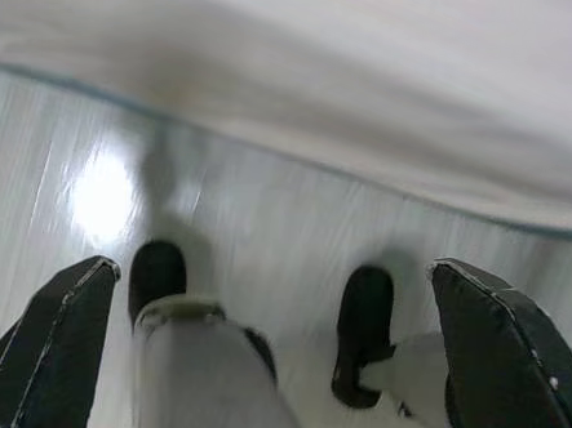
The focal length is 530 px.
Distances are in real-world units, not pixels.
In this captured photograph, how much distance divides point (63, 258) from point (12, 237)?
0.201ft

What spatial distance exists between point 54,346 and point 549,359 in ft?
0.232

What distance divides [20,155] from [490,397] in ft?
1.949

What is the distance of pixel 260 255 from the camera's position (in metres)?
0.645

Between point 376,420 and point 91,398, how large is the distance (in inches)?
25.80

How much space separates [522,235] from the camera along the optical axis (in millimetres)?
705

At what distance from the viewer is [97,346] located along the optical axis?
0.313ft

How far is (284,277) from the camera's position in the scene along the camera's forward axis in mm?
654

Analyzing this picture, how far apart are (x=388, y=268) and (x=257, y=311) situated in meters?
0.170

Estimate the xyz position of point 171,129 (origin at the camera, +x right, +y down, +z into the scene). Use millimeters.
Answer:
(-132, -97, 610)

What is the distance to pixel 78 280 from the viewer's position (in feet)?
0.295

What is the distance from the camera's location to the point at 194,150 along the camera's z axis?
2.024ft

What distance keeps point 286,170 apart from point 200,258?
0.481 feet

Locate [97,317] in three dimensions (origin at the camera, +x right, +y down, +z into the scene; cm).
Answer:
(-3.4, 1.9, 9.5)

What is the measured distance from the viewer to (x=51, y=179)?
1.916 feet

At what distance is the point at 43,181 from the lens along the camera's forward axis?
58.2 centimetres

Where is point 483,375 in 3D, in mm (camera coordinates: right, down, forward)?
(33, 27, 91)

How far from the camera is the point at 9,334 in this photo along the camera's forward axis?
0.244 feet
